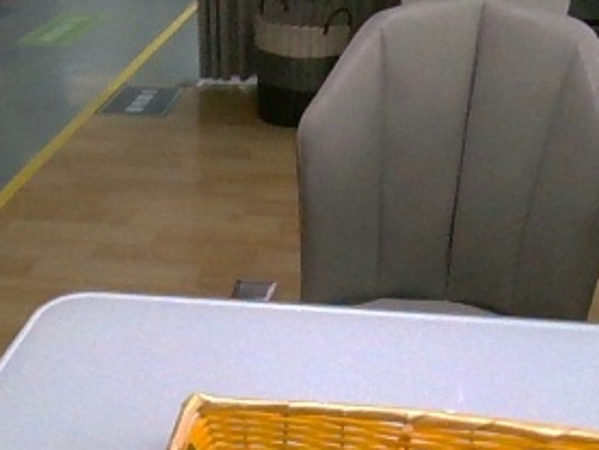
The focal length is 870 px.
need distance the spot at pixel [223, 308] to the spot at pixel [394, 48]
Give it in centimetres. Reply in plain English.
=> Roughly 41.3 centimeters.
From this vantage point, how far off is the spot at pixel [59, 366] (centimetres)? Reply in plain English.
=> The spot at pixel [59, 366] sits about 74.1 centimeters away.
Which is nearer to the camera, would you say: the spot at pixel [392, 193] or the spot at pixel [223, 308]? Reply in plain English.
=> Pretty sure it's the spot at pixel [223, 308].
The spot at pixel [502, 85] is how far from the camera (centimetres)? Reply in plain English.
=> 105.4 centimeters, roughly.
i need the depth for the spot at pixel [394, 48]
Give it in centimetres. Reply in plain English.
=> The spot at pixel [394, 48] sits about 106.5 centimeters away.
